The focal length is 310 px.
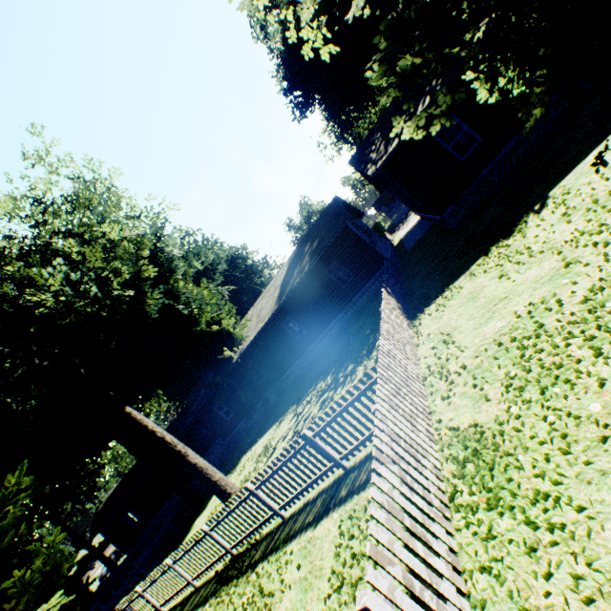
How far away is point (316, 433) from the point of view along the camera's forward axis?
6.95 meters

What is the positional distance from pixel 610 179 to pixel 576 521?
6866 millimetres

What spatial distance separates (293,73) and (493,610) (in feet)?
118

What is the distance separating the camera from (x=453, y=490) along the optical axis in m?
4.04

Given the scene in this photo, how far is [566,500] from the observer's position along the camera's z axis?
2.89 m

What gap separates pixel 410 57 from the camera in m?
2.29

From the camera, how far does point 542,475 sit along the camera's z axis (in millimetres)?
3244

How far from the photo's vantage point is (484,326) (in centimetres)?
634

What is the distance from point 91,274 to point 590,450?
59.7ft

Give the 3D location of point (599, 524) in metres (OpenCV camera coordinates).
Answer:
(2.51, 1.87, 2.61)

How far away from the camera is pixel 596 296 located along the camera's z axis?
4406 mm

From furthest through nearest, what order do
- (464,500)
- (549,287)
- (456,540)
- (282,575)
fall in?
(282,575)
(549,287)
(464,500)
(456,540)

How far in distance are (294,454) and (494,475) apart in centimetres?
461

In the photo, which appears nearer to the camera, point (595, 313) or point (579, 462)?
point (579, 462)

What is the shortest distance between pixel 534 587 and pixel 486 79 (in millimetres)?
4042

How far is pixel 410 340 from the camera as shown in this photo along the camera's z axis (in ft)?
28.0

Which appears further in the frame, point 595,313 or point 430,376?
point 430,376

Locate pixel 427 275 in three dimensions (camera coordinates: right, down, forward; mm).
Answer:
(5180, -1280, 13000)

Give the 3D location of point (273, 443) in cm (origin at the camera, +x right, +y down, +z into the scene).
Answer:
(-158, 680, 1505)

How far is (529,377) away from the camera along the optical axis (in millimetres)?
4387

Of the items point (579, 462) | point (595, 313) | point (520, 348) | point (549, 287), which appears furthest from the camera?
point (549, 287)

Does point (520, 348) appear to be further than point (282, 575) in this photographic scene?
No

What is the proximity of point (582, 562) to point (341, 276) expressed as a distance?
27.6m
